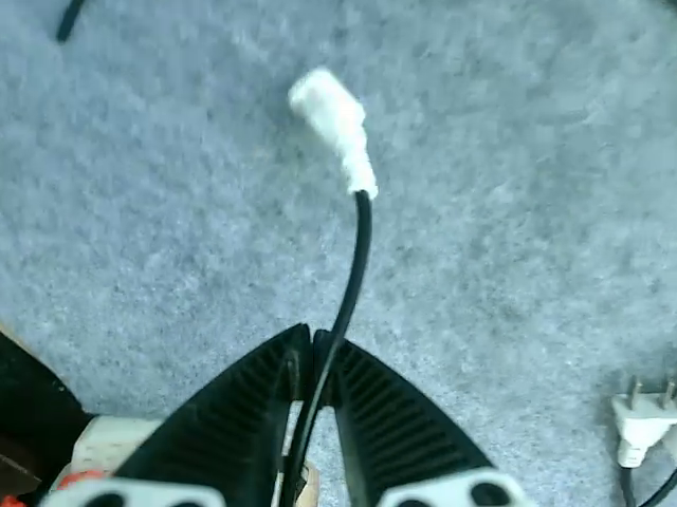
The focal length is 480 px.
More than 200 millimetres between the camera and pixel <510, 35>? Yes or no? Answer: No
Is the white plug @ <329, 116> farther from the camera than pixel <636, 482>? Yes or no? Answer: No
Could you estimate how far the pronged plug @ <642, 423> is from the camera in millimetres? Roughly is fine. Say it as you would aloud. Answer: One hundred ninety-five millimetres
What's the range from the camera to pixel <156, 299> in millimetres? Roughly is fine. Say it as you would aloud. Answer: One hundred eighty-six millimetres
what is distance of pixel <652, 238> to the camera
Use millimetres. Roughly is fine. Say it as you would aloud. Answer: One hundred seventy-three millimetres
Distance from camera to pixel <609, 224> minus distance to pixel <479, 18>: what is it in millimetres? Roughly is fine. Say it as you would aloud. Answer: Twenty-four millimetres
From this vantage point, how far off is pixel <110, 397> in millimetres? Roughly is fine. Say it as you would aloud. Answer: Two hundred five millimetres
